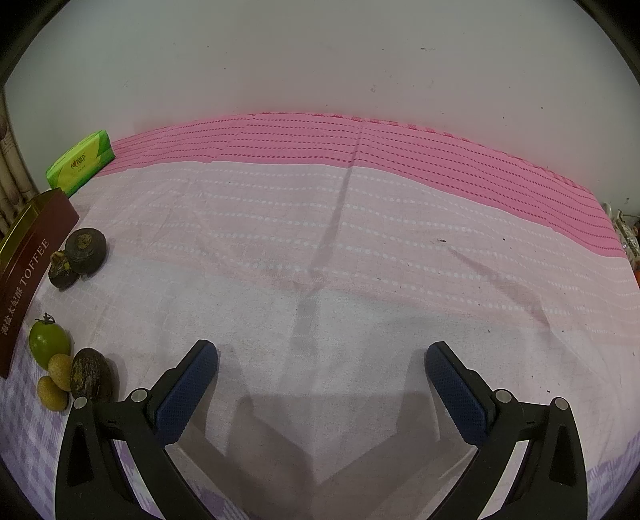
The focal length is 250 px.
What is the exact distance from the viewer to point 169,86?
0.877 ft

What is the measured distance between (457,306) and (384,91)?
0.29 m

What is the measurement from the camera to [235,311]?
0.409ft

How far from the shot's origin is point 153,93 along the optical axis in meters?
0.27

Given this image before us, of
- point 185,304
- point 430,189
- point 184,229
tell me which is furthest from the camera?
point 430,189

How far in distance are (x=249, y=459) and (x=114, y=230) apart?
21.9cm

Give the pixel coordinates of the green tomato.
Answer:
(49, 340)

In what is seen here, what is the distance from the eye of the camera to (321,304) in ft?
0.41

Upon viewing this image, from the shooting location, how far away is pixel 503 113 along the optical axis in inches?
8.75

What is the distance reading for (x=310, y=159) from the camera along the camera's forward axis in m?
0.22

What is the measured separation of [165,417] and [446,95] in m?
0.40

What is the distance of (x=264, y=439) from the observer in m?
0.09

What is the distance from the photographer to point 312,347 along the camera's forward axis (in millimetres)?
112

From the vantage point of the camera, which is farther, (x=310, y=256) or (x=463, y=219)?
(x=463, y=219)

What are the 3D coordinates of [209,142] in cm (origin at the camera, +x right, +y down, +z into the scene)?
(-14.2, -16.5, 26.0)

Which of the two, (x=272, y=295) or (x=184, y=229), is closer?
(x=272, y=295)

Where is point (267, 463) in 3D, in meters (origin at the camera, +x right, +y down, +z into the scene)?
(-0.023, 0.081, 0.079)

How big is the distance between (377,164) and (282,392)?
0.671 ft
